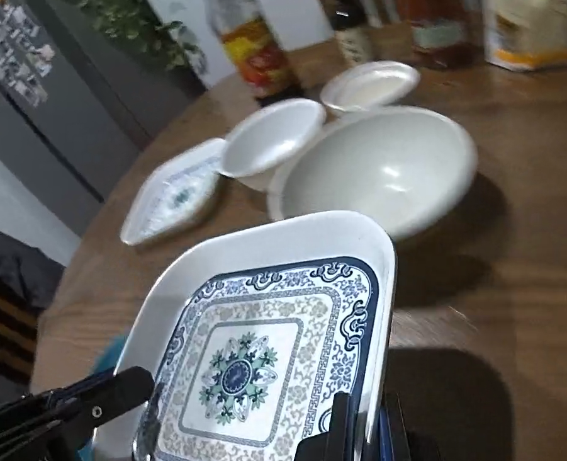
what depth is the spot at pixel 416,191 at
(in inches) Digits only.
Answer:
11.2
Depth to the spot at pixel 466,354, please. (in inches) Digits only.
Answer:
7.7
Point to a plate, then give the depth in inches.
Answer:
252,370, 6.3 inches
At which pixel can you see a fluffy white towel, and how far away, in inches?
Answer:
no fluffy white towel in view
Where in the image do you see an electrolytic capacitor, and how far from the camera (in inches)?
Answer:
not in this picture
